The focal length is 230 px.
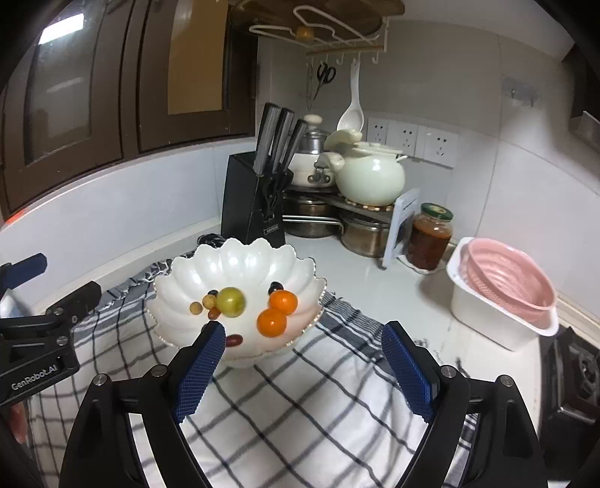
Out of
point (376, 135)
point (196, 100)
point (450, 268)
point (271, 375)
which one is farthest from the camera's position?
point (376, 135)

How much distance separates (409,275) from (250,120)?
0.618m

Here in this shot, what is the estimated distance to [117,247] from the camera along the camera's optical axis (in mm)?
391

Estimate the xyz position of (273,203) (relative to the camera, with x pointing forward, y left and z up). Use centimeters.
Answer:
(46.5, 6.2, 11.3)

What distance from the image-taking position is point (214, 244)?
0.535 m

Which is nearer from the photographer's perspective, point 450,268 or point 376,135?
point 450,268

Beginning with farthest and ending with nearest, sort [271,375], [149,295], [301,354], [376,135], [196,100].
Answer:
[376,135] → [196,100] → [149,295] → [301,354] → [271,375]

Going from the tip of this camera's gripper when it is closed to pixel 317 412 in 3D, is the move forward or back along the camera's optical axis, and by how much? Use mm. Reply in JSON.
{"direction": "forward", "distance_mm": 110}

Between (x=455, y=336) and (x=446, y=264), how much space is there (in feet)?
0.837

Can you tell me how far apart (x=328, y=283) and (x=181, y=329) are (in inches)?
11.36

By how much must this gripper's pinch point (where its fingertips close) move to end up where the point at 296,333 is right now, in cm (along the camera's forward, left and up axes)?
(18.2, 1.1, -6.9)

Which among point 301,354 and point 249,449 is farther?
point 301,354

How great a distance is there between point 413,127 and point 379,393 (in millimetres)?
589

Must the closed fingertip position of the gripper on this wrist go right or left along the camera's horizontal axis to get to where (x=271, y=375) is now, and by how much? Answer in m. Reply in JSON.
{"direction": "left", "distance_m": 0.045}

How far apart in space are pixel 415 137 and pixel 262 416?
657 mm

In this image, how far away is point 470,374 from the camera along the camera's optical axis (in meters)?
0.264

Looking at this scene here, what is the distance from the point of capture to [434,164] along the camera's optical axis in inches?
19.27

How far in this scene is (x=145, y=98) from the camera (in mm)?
341

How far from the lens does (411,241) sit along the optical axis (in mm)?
508

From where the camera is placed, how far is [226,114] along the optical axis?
53.0 centimetres

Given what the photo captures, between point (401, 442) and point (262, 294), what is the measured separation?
328 mm

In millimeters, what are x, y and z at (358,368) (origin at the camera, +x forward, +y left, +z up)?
(294, -77, -154)

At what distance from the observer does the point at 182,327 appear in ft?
1.046

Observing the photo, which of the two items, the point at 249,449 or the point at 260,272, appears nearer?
the point at 249,449

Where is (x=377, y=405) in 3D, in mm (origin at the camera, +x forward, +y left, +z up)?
(244, -95, -189)

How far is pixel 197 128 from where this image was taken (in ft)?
1.604

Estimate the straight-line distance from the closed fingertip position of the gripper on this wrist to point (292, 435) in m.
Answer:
0.189
